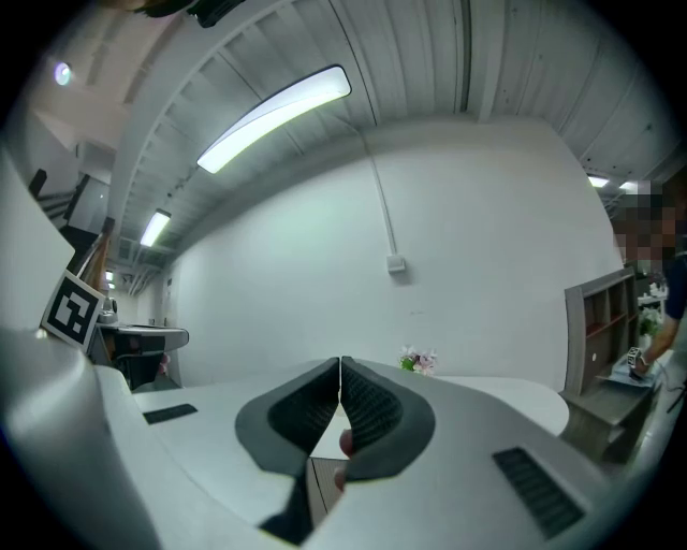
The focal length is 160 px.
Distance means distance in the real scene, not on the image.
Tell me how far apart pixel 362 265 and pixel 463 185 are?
2.623ft

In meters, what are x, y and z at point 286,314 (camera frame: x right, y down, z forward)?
(-0.380, 0.248, 1.018)

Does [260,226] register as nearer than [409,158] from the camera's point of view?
No

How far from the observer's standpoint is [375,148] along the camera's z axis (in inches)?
41.10

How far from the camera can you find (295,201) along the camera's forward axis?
1.201 m

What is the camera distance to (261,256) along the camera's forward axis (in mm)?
1214

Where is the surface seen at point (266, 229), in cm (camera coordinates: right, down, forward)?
(-64.5, -39.5, 125.4)

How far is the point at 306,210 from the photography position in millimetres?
1137

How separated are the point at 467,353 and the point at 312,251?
1.042m

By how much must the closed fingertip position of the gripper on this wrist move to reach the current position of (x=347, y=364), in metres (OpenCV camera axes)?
(0.009, 0.004, -0.008)

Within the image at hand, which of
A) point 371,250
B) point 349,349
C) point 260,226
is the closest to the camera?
point 349,349

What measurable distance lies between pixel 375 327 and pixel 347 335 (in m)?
0.161

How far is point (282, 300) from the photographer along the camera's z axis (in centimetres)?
105.1

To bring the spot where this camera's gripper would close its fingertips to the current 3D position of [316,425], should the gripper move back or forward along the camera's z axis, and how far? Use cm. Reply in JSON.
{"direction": "back", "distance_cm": 3.0}

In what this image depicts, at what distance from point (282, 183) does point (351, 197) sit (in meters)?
0.754

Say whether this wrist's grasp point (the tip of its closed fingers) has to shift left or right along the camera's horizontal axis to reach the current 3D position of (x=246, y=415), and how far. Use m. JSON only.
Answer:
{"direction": "left", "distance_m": 0.031}

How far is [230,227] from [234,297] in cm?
80.3

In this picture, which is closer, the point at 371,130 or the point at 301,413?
the point at 301,413

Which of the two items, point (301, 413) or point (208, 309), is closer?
point (301, 413)

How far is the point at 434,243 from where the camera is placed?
0.785 metres

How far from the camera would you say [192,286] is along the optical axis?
5.372ft

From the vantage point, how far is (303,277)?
1.024 metres

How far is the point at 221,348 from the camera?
1.214 metres

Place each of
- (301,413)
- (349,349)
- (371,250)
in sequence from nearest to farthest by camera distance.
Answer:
(301,413) < (349,349) < (371,250)

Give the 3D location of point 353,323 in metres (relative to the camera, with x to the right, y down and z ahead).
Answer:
(0.053, 0.255, 0.853)

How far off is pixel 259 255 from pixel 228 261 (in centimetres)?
47.2

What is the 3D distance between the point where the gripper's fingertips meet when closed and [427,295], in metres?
0.770
